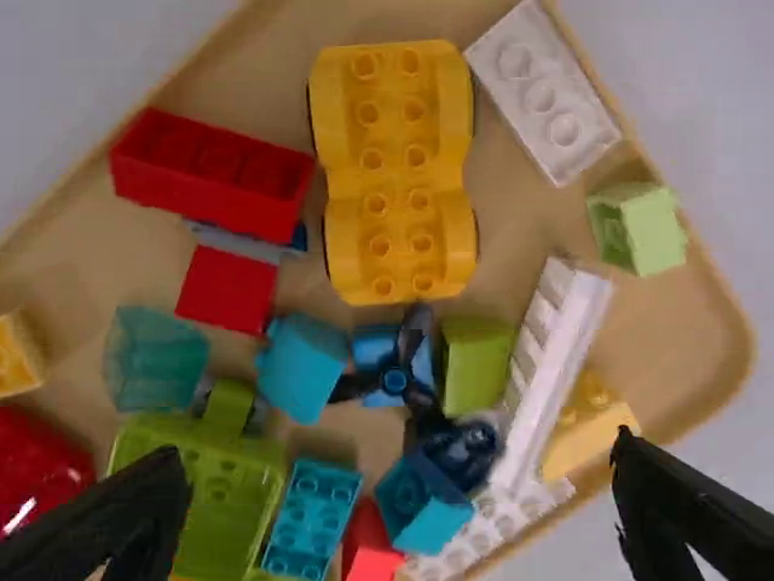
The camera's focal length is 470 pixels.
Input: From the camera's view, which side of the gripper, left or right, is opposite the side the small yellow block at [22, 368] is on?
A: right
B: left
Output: A
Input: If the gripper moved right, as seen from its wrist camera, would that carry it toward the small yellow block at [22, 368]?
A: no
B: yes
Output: A
